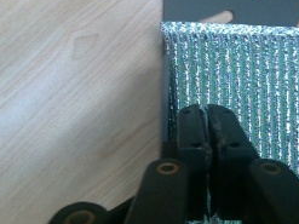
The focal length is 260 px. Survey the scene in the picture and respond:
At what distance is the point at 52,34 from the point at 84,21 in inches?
0.82

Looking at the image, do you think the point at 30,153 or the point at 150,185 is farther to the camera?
the point at 30,153

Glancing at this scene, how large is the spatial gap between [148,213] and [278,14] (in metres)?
0.168

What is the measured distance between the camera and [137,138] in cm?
16.7

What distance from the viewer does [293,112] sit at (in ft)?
0.463

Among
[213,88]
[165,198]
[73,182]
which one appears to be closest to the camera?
[165,198]

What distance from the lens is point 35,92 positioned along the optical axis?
0.169m

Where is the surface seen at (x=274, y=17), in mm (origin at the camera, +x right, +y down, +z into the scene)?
(84, -64, 169)

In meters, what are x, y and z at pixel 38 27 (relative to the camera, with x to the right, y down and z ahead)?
(-0.068, -0.052, 0.170)

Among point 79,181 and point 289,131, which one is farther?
point 79,181

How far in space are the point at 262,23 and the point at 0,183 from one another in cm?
19.2

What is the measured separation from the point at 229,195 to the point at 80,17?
143 mm

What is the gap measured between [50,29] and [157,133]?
0.092 meters

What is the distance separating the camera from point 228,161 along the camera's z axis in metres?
0.076

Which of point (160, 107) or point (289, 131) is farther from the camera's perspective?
point (160, 107)

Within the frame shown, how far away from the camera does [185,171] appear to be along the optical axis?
0.071m

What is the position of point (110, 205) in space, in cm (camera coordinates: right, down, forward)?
(-2.4, 5.8, 16.5)

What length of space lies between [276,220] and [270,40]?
120 millimetres

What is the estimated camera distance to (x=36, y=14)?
171 millimetres

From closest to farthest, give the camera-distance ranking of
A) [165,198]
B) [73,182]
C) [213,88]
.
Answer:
[165,198], [213,88], [73,182]

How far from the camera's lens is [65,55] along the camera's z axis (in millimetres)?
170

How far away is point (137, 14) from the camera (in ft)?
0.561

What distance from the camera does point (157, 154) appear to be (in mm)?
166
